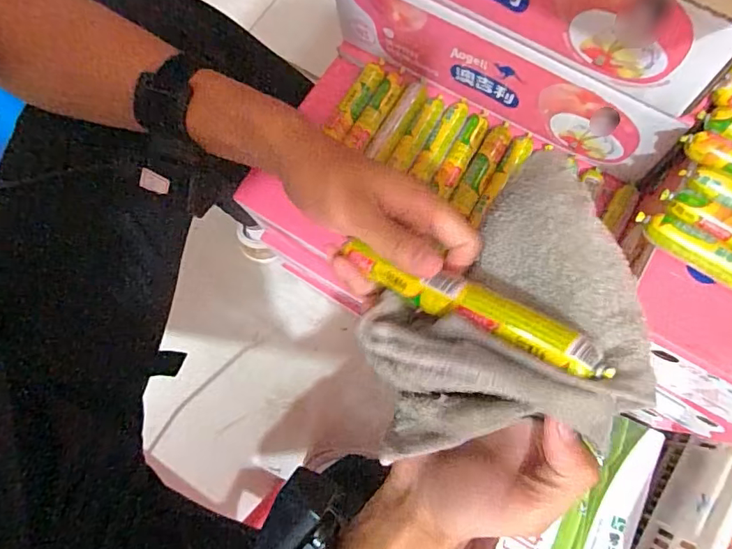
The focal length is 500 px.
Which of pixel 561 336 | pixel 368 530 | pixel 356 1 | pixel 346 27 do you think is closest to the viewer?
pixel 561 336

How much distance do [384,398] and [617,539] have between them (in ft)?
1.227

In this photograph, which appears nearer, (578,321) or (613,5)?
(578,321)

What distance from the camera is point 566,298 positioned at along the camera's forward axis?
0.796 ft

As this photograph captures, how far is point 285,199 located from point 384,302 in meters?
0.285

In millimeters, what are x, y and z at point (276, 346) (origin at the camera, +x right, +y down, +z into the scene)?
(-150, 122, 849)

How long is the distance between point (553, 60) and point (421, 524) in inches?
14.22

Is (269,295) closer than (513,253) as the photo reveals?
No

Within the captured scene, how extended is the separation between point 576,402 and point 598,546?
21.23 inches

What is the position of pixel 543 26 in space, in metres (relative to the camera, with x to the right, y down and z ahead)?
(0.137, -0.191, 0.374)

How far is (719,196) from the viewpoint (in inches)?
13.19

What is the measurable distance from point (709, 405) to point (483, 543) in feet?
1.008

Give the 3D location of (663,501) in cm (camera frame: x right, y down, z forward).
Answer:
(38.9, 29.8, 62.7)

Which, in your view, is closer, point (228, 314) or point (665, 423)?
point (665, 423)

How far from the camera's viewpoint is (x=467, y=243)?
0.289m

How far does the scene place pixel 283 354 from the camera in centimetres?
84.6

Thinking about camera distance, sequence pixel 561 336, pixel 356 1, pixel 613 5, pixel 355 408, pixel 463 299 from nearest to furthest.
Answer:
pixel 561 336, pixel 463 299, pixel 613 5, pixel 356 1, pixel 355 408

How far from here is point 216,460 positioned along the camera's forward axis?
80.5 cm

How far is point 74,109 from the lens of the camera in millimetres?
370

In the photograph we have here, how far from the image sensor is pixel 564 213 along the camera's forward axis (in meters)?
0.250

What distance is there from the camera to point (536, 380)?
217mm

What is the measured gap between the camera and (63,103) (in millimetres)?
367

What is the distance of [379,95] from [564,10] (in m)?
0.209
